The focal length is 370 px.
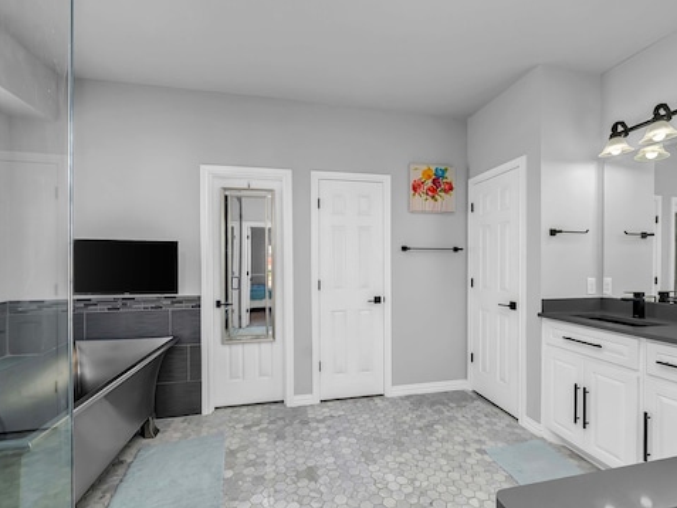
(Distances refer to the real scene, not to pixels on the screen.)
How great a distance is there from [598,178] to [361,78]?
198 cm

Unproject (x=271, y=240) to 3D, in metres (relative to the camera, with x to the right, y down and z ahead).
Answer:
(-0.60, -0.11, 3.34)

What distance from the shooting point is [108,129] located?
306cm

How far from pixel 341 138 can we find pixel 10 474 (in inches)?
124

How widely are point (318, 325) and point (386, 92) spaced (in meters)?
2.14

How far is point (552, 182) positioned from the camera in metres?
2.66

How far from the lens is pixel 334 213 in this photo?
3.42 meters

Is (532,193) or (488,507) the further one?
(532,193)

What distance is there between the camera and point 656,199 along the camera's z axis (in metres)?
2.40

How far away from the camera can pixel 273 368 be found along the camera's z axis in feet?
11.0

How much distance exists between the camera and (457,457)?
2324mm

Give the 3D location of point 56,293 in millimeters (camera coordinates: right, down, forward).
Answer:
(-767, 109, 1020)

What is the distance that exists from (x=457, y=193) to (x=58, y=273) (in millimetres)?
3338

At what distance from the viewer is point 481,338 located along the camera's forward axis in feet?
11.2

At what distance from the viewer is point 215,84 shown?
3105mm

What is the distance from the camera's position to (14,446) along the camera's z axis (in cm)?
82

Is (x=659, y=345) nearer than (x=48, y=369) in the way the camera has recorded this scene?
No

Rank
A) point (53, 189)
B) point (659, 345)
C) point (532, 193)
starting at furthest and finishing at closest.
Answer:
1. point (532, 193)
2. point (659, 345)
3. point (53, 189)

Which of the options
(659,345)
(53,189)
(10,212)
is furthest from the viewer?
(659,345)

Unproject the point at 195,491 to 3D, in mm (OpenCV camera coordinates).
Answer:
(-802, 1338, 2038)

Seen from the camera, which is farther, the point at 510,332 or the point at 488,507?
the point at 510,332

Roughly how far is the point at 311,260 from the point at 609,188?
243cm

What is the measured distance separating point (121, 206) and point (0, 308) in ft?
8.20
